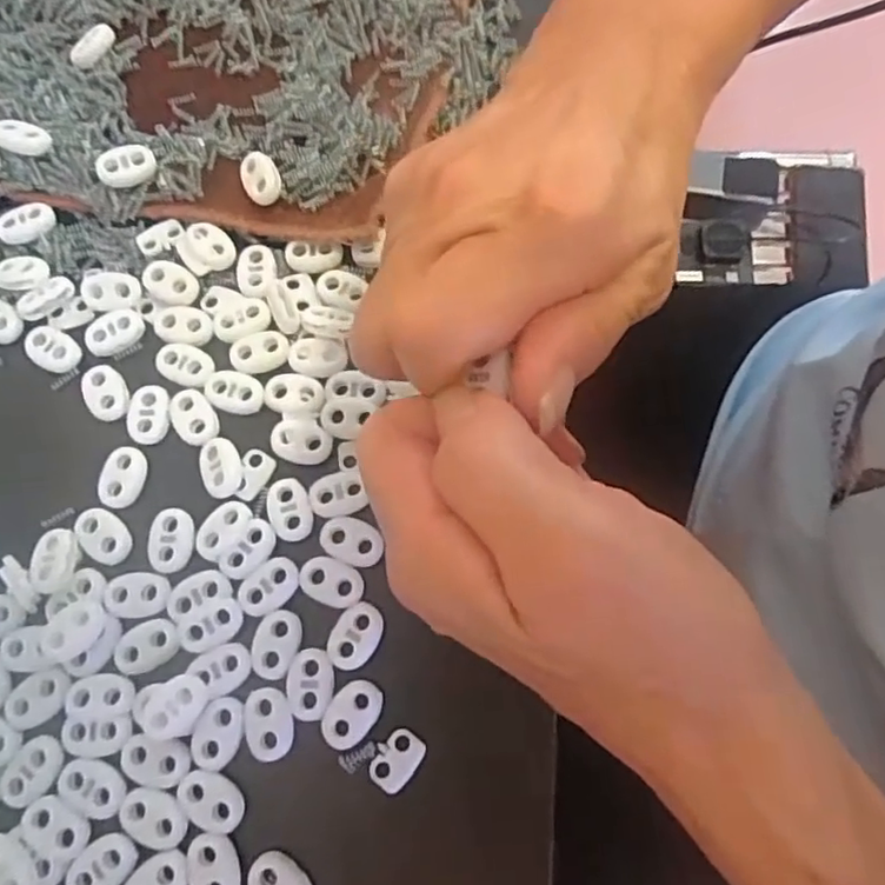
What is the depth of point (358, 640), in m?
0.237
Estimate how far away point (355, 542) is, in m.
0.247
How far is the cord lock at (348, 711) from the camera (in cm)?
23.2
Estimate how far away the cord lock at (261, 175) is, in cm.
28.4
